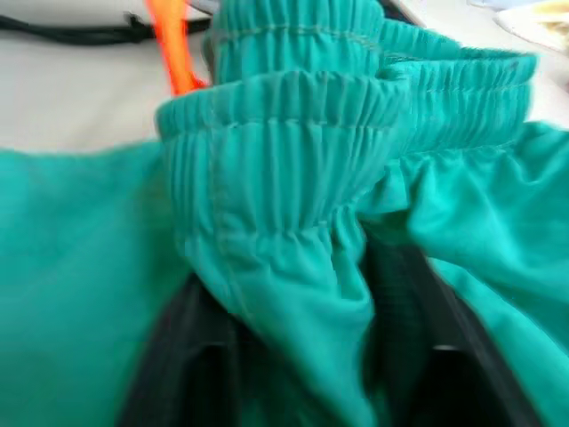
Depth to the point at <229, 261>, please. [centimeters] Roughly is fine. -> around 6 centimeters
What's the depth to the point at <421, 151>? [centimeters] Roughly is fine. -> around 11 centimeters
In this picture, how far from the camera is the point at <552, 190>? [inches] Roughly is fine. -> around 4 inches
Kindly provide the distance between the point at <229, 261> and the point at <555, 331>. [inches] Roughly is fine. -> around 3 inches
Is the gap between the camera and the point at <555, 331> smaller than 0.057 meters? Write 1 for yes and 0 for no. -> 0
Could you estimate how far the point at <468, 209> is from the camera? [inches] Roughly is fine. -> around 4 inches
